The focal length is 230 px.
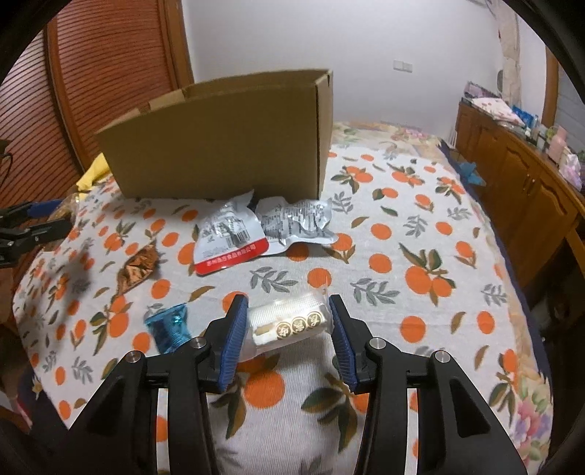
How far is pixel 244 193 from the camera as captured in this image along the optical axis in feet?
0.773

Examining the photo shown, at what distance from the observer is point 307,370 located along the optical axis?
0.123m

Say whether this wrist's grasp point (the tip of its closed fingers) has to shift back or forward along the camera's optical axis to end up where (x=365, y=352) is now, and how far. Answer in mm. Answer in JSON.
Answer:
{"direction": "back", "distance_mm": 57}

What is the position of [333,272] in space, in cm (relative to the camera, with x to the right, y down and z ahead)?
(3.7, 2.4, 17.3)

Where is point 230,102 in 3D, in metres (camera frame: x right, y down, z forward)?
(-0.046, -0.117, 0.158)

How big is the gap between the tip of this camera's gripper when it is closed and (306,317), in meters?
0.023

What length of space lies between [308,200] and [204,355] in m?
0.172

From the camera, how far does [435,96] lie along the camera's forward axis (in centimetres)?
134.9

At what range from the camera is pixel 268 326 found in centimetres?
10.8

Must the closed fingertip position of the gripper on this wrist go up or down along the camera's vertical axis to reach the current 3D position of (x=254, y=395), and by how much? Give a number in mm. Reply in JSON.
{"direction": "down", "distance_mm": 57}

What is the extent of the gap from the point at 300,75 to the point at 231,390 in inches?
16.69

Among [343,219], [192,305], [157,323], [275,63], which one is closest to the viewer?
[157,323]

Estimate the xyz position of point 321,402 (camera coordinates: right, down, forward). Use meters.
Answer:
(0.021, 0.095, 0.108)

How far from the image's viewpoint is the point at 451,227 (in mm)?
192

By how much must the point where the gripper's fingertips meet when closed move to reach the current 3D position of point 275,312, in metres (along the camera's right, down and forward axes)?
(-0.007, 0.000, -0.017)

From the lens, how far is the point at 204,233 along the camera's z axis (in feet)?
0.646

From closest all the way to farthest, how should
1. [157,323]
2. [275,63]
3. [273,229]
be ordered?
[157,323]
[273,229]
[275,63]

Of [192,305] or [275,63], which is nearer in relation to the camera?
[192,305]

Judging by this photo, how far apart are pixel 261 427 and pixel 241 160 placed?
8.52 inches

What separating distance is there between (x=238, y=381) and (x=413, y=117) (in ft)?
7.375

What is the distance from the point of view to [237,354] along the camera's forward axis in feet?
0.287

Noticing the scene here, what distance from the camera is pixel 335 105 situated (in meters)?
1.717

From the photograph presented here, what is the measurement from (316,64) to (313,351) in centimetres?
206.8

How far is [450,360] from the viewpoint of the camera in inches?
2.29

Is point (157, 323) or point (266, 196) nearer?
point (157, 323)

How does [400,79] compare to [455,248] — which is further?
[400,79]

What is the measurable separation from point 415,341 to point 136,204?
1.189 ft
